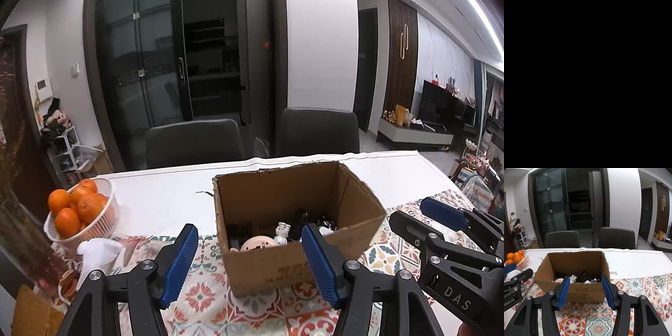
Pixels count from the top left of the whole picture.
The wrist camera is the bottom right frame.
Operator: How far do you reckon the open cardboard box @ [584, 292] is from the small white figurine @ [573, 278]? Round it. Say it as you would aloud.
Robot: twelve centimetres
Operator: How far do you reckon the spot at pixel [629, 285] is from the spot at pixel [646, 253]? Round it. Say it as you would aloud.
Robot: thirty-eight centimetres
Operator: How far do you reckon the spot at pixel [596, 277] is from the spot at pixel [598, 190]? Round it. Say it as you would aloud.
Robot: one hundred forty-seven centimetres
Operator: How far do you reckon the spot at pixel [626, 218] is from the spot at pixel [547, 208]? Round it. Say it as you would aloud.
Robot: one hundred forty-eight centimetres
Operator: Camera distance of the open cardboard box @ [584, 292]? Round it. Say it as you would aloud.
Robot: twenty-one centimetres
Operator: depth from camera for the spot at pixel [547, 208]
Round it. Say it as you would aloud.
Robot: one hundred twenty-seven centimetres
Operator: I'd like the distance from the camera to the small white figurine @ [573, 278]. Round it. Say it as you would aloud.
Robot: thirty-one centimetres
